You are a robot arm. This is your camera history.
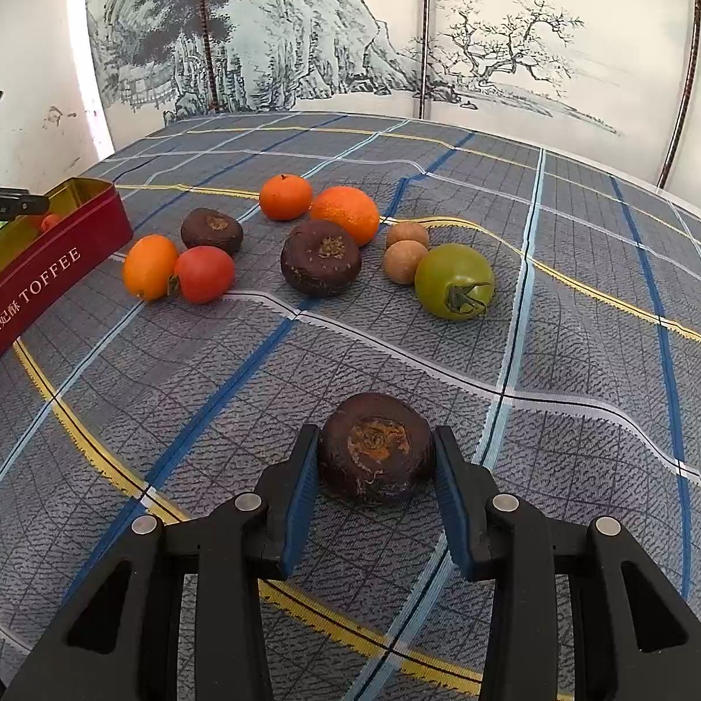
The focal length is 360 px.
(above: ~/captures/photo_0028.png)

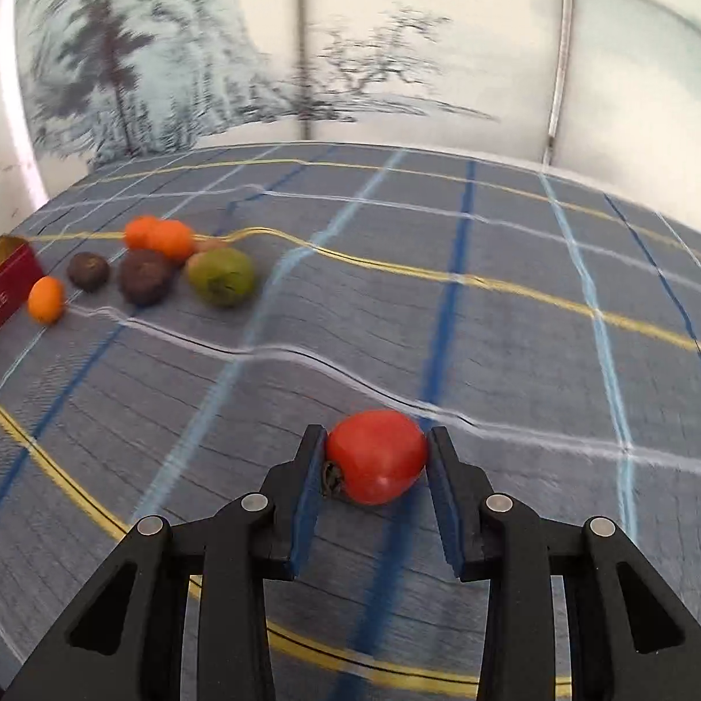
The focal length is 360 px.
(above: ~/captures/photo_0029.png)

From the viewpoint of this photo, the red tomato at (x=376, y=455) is 4.0 in away.
